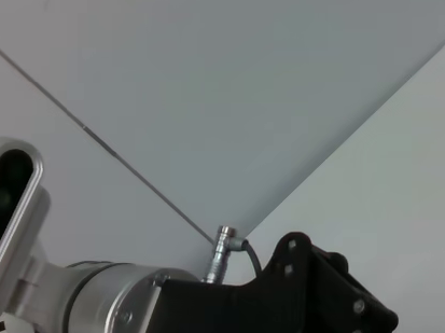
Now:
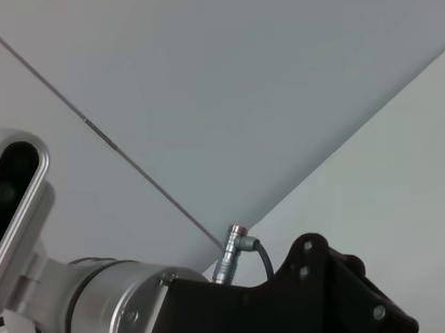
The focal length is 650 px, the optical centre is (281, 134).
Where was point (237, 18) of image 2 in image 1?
[231, 24]
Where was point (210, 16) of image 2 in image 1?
[204, 22]
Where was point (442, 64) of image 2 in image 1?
[435, 65]
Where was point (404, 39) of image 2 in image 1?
[397, 41]
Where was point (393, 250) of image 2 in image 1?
[387, 250]
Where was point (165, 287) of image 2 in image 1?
[158, 287]
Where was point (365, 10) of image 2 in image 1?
[358, 13]
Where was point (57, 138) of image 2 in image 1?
[56, 145]
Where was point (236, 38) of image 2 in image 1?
[230, 43]
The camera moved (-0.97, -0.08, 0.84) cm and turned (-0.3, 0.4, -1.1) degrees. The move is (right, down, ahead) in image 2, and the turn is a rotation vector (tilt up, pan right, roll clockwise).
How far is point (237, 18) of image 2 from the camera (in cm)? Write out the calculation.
Match in image 1: (231, 24)
Lens distortion: small
Corrected for the turn = (231, 24) rotated by (0.3, -0.4, 1.1) degrees = (229, 19)
Parallax in x = 229 − 237 = -8 px, too small to triangulate
Estimated depth ≈ 68.7 cm
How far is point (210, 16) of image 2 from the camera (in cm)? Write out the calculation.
Match in image 1: (204, 22)
Lens distortion: small
Corrected for the turn = (204, 22) rotated by (0.3, -0.4, 1.1) degrees = (202, 17)
Parallax in x = 202 − 210 = -8 px, too small to triangulate
Estimated depth ≈ 67.6 cm
